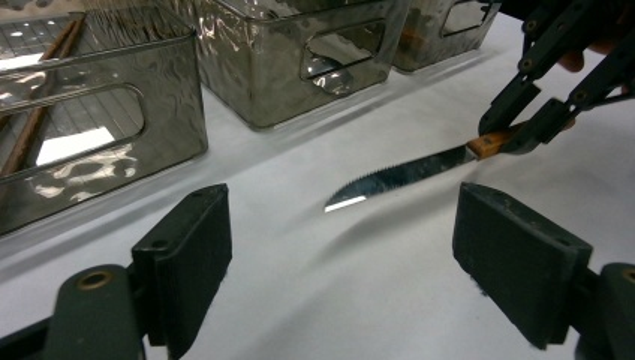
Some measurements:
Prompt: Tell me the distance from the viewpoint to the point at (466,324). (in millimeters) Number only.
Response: 149

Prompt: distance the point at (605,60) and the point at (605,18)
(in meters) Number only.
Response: 0.036

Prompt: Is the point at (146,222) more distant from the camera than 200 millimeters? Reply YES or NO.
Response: NO.

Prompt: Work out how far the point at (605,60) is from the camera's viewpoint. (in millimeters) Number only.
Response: 159

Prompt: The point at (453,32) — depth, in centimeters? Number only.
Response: 32.7

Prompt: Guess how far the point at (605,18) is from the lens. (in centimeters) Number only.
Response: 17.6

